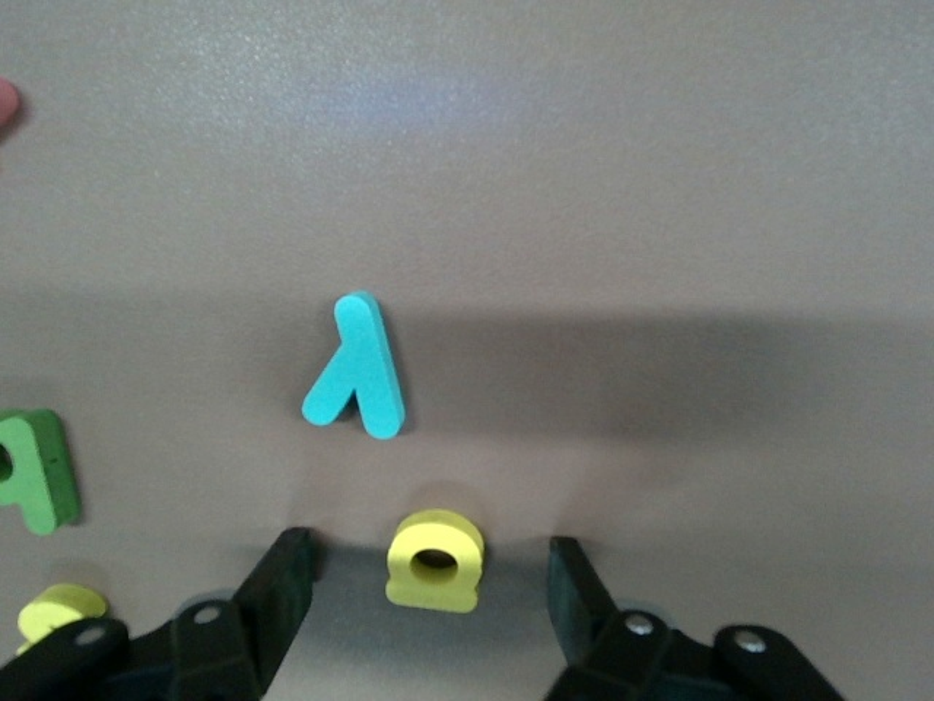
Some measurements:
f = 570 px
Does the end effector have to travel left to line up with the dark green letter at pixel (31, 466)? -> yes
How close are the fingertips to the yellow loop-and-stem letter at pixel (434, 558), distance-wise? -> 0.5 inches
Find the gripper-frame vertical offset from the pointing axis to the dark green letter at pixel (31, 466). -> 1.3 inches up
